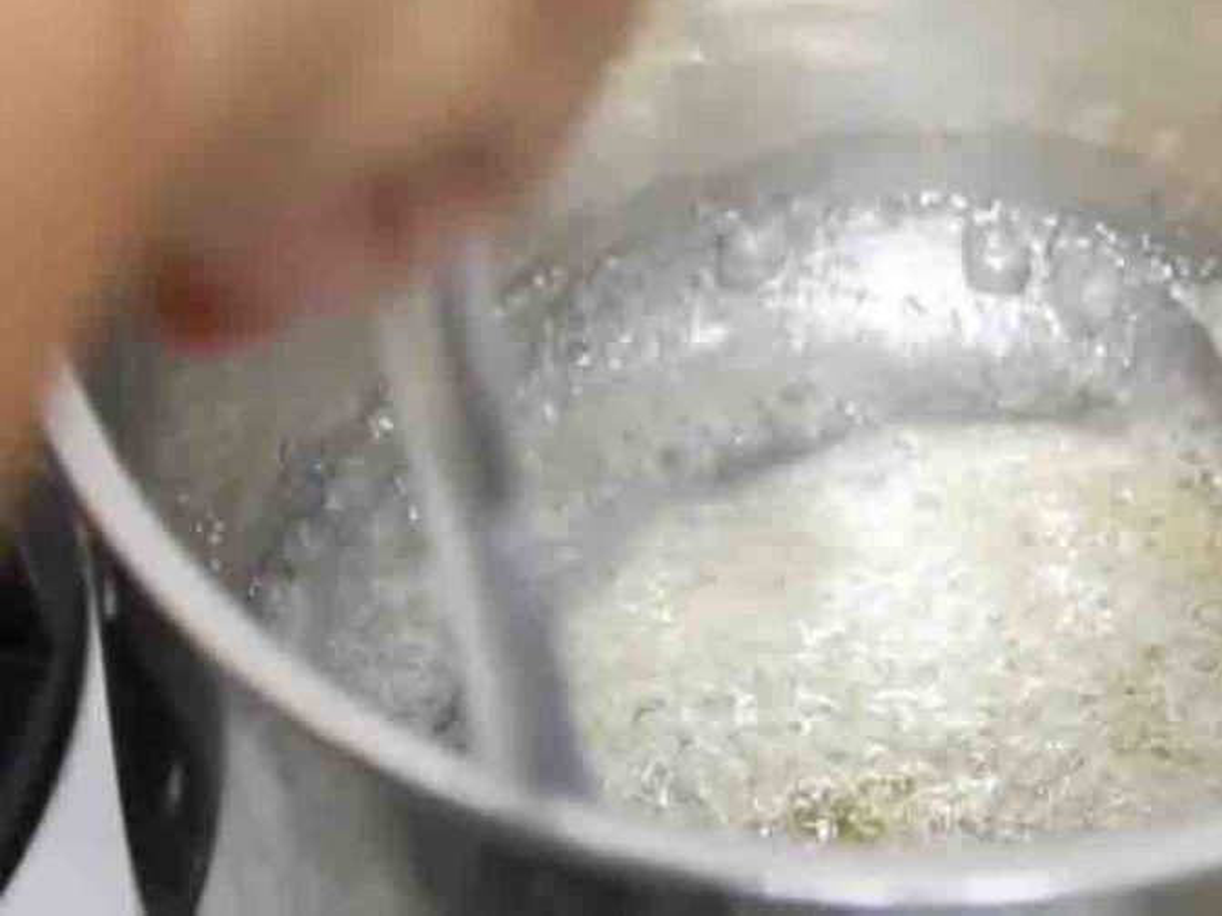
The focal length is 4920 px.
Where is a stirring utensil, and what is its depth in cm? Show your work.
Location: (478, 521)
Edge pixels: (430, 279), (534, 785)
Apparent span = √((534 - 430)² + (785 - 279)²) = 517 px
Actual span ≈ 7.5 cm
Depth = focal length · actual span / apparent span = 4920 · 7.5 / 517 = 71.4 cm
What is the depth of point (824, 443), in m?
0.88
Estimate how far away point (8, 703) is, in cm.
75.8
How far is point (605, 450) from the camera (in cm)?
87.4
